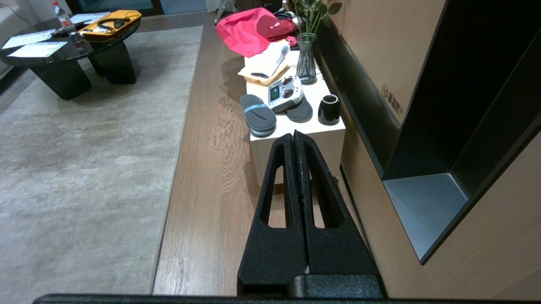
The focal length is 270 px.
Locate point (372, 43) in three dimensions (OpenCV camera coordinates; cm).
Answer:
(35.1, -36.4, 93.3)

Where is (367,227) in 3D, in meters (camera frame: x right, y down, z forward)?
(0.401, 0.324, 1.120)

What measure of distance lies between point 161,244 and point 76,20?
1.891 metres

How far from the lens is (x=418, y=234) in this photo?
0.761 metres

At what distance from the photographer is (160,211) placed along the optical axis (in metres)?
1.341

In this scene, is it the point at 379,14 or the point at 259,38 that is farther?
the point at 259,38

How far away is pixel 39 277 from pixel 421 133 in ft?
5.248

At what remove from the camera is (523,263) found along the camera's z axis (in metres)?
0.428

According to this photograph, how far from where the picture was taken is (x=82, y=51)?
1.776 meters

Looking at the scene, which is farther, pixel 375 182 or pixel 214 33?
pixel 214 33

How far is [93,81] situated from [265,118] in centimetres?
193.3

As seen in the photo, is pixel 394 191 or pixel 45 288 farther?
pixel 45 288

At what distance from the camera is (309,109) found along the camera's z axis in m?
1.136

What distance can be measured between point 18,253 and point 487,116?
1.944m

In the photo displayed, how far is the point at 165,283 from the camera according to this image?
1.101 meters

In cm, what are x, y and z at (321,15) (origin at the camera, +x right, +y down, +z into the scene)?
(21.8, -57.6, 116.9)

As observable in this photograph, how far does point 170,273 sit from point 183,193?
41.1 centimetres

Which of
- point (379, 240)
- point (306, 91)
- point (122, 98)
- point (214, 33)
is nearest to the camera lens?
point (379, 240)

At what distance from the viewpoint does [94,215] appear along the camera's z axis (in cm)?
134.8

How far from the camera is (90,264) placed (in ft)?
3.845

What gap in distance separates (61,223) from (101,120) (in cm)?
81.7

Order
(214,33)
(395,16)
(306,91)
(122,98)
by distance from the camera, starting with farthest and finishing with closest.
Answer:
(214,33) → (122,98) → (306,91) → (395,16)

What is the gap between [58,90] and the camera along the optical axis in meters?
2.007
